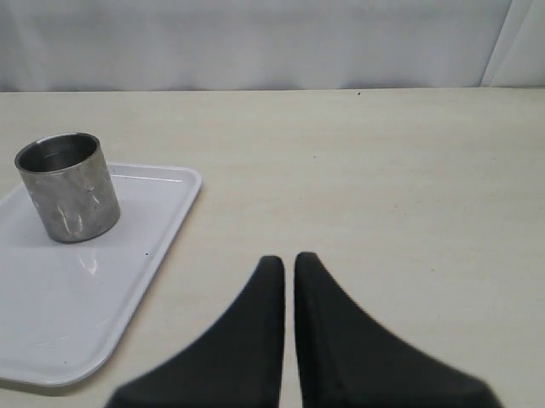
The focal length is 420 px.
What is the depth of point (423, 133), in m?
0.577
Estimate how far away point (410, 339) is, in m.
0.314
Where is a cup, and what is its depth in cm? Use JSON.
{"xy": [89, 214], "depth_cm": 39.4}
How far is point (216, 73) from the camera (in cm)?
70.7
